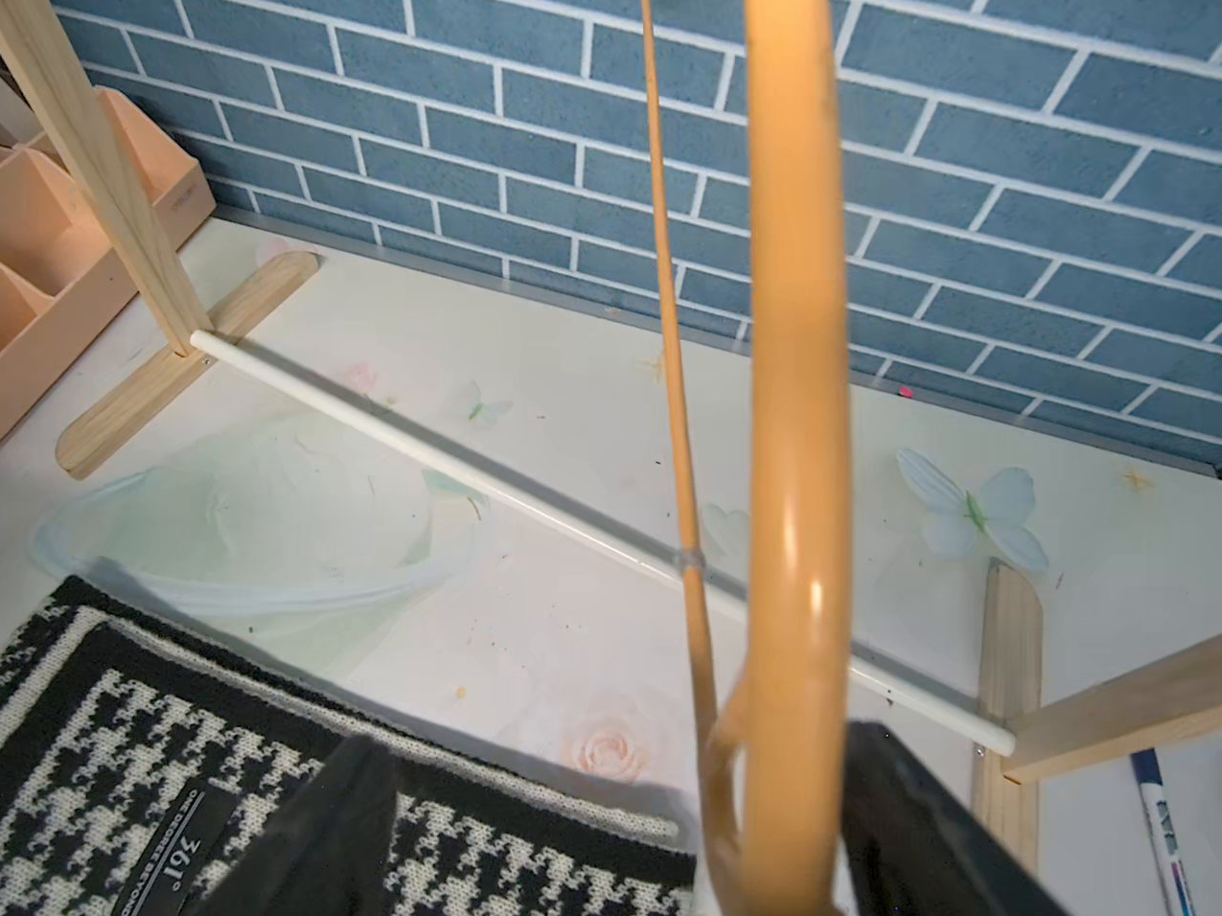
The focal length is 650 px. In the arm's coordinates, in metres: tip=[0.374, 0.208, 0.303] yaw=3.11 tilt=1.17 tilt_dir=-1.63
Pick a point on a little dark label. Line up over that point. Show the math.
Little dark label: at (183, 825)
Spot straight below the gripper: (557, 904)
Error right in the picture ≈ -0.179 m
Error up in the picture ≈ 0.024 m
Picture right, in the arm's axes = (cos(yaw), sin(yaw)) = (cos(3.11), sin(3.11)) = (-1.000, 0.032)
Picture up, in the arm's axes = (-sin(yaw), cos(yaw)) = (-0.032, -1.000)
Move = error right · picture right + error up · picture up = -0.179 · (-1.000, 0.032) + 0.024 · (-0.032, -1.000) = (0.178, -0.030) m
New position = tip + move = (0.374, 0.208) + (0.178, -0.030) = (0.552, 0.178) m
Length of the move = √(0.178² + (-0.030)²) = 0.181 m
Lined up already (within 0.02 m)? 0.181 ≥ 0.02, so no
